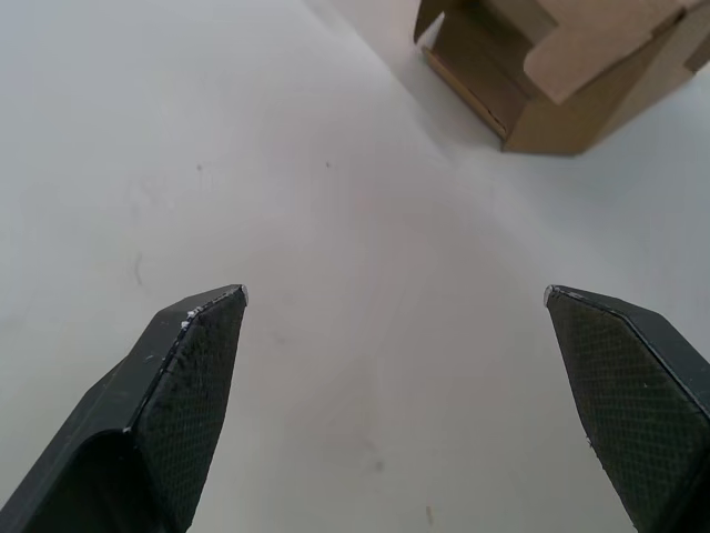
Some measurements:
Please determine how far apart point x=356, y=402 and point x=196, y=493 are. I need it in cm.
Approx. 6.5cm
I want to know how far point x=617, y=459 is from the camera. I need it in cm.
Approx. 7.4cm
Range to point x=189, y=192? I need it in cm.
Approx. 16.0cm
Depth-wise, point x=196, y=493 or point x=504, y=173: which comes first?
Point x=196, y=493
